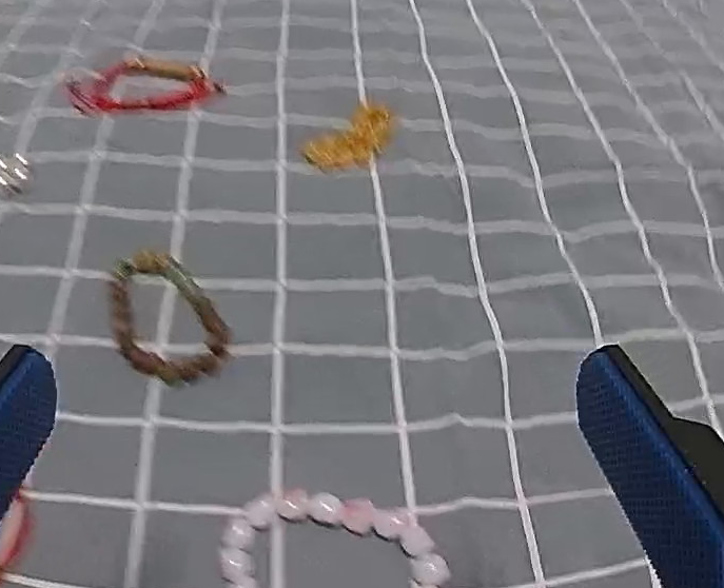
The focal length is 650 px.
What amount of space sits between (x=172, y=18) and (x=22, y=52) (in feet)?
0.368

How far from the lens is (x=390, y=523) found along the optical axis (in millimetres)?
230

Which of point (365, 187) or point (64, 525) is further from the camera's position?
point (365, 187)

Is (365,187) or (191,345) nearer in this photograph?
(191,345)

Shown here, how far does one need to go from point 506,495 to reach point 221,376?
12.6 centimetres

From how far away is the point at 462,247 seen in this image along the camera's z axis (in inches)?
12.67

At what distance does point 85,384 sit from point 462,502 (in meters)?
0.159

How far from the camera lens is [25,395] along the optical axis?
0.321ft

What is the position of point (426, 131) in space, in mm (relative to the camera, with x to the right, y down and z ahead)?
(38, -93, 366)

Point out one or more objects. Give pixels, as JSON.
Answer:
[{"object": "pink bead bracelet", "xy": [333, 575]}, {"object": "red cord bracelet", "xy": [143, 87]}, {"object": "brown bead bracelet", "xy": [170, 322]}]

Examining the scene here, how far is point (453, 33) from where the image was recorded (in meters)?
0.442

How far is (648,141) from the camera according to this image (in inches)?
14.83

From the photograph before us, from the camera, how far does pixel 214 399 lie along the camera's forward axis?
0.259m

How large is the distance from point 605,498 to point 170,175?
261 millimetres

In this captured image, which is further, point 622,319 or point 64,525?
point 622,319

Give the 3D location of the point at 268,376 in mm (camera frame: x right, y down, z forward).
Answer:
(-39, 35, 269)

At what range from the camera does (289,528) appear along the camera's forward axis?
22.7 cm

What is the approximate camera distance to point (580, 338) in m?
0.294
